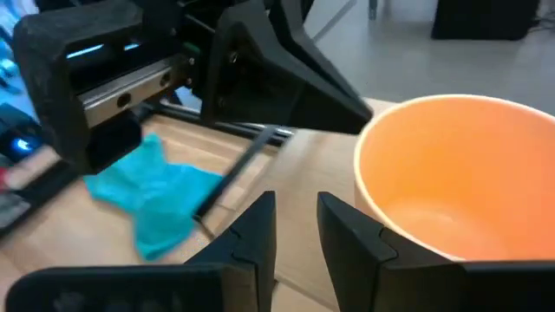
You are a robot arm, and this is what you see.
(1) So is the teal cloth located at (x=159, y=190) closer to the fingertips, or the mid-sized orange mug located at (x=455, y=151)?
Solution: The mid-sized orange mug
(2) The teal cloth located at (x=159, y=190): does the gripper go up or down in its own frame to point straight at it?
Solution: Down
